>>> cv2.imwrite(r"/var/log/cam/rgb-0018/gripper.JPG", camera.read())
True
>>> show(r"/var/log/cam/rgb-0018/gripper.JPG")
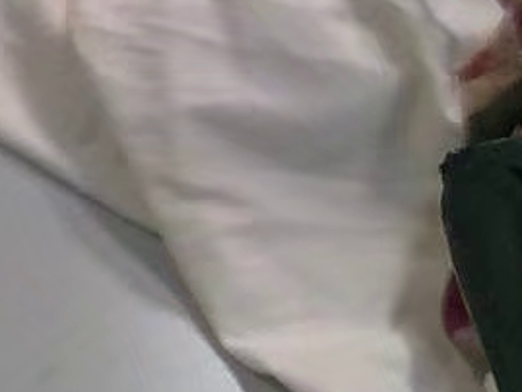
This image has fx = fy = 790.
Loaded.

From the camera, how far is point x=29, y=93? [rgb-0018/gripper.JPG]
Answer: ~37.9 centimetres
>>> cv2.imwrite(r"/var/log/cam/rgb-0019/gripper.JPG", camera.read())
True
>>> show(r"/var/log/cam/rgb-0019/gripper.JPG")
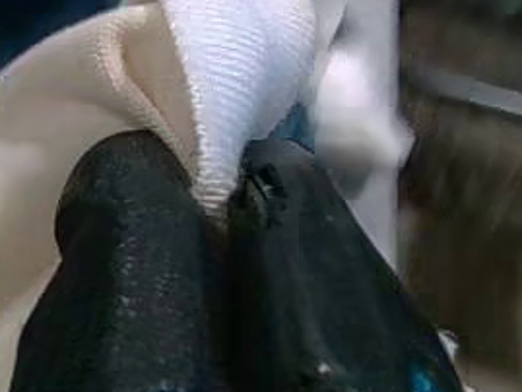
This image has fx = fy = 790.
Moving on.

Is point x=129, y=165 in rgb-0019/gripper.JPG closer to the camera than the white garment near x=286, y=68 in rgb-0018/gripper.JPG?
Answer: Yes
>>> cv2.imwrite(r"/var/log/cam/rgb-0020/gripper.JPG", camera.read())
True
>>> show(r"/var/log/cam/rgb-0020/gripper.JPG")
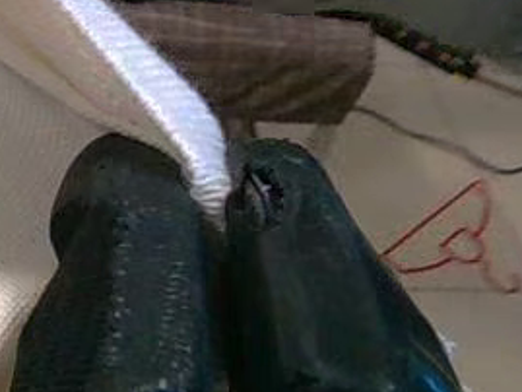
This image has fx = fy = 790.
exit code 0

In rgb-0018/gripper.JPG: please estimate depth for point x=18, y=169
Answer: ~35.5 centimetres
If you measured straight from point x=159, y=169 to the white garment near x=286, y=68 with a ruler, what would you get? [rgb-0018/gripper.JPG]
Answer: ~6.2 centimetres
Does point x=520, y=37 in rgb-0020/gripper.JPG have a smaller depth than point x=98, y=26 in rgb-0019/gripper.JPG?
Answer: No
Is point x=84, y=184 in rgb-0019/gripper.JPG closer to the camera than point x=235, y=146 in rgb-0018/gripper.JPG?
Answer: Yes
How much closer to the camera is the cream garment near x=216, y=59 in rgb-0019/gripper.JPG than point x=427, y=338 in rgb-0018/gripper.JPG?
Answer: 19.2 centimetres
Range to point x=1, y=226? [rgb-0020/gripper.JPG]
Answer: ~10.0 centimetres
